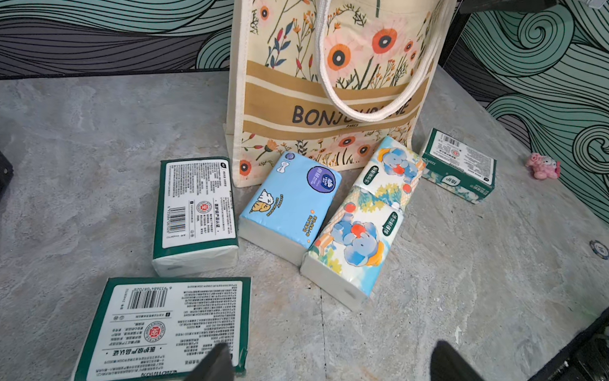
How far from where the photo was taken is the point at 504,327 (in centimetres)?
39.2

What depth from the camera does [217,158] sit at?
0.407 meters

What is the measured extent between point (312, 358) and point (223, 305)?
124 mm

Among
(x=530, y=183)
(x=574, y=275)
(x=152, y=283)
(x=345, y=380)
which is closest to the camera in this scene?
(x=152, y=283)

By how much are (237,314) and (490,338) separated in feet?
1.150

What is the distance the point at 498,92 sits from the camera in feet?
2.558

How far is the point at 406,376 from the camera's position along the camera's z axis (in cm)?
33.8

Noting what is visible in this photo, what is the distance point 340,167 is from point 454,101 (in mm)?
455

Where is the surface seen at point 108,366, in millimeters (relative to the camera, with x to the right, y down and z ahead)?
(-166, 142, 262)

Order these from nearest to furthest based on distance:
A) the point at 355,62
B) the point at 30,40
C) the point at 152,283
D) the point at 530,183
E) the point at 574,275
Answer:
1. the point at 152,283
2. the point at 355,62
3. the point at 574,275
4. the point at 30,40
5. the point at 530,183

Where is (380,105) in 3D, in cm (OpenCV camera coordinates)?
(11.7, -11.9, 41.6)

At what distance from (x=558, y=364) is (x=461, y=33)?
85.3 centimetres

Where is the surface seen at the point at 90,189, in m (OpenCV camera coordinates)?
(-0.290, -0.002, 0.420)

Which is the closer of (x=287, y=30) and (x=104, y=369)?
(x=104, y=369)

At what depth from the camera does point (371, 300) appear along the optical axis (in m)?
0.387

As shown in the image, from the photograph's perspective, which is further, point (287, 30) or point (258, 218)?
point (258, 218)

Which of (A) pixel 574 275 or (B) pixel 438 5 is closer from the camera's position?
(B) pixel 438 5

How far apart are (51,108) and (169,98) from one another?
0.167 metres

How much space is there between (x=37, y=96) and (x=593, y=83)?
1.106m

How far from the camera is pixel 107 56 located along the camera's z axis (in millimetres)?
581

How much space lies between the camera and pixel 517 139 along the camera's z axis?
0.691 metres

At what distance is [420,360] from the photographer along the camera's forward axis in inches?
13.82

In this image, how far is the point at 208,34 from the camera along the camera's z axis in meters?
0.619
